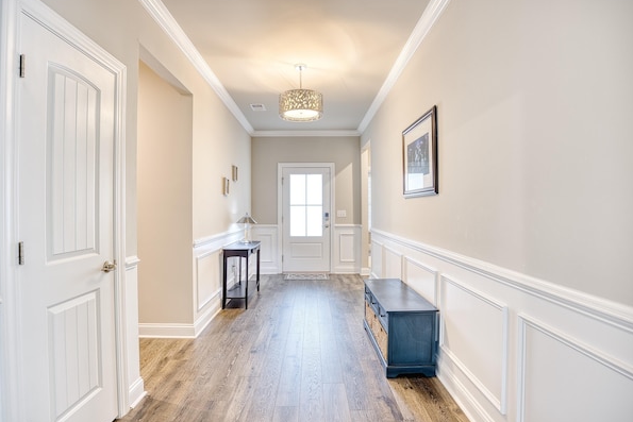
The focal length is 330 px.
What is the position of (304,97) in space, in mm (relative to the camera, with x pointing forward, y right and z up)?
(3325, -119, 1150)

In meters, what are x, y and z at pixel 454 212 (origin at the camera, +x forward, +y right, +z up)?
(2.11, 0.88, -0.01)

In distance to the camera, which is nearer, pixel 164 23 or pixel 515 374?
pixel 515 374

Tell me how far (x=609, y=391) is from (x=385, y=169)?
3.20 meters

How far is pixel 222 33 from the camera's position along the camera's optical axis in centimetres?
266

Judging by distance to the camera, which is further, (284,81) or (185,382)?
(284,81)

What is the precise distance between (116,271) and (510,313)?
2.05 meters

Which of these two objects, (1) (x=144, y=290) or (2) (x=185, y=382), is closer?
(2) (x=185, y=382)

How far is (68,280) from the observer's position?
1506 mm

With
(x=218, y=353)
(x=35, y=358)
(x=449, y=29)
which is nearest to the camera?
(x=35, y=358)

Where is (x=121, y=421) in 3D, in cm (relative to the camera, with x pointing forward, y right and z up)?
(184, -110, -119)

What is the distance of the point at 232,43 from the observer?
111 inches

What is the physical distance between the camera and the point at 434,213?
2.45 metres

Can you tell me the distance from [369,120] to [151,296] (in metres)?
3.80

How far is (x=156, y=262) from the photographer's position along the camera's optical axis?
3.04 metres

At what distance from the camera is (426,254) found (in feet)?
8.58

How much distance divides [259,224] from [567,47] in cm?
530

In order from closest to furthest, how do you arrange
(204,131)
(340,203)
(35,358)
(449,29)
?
(35,358) → (449,29) → (204,131) → (340,203)

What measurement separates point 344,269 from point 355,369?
3591 mm

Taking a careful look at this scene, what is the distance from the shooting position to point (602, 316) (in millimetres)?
1031

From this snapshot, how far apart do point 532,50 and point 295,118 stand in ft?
8.47

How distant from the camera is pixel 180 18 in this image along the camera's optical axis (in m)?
2.44

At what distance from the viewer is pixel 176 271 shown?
119 inches
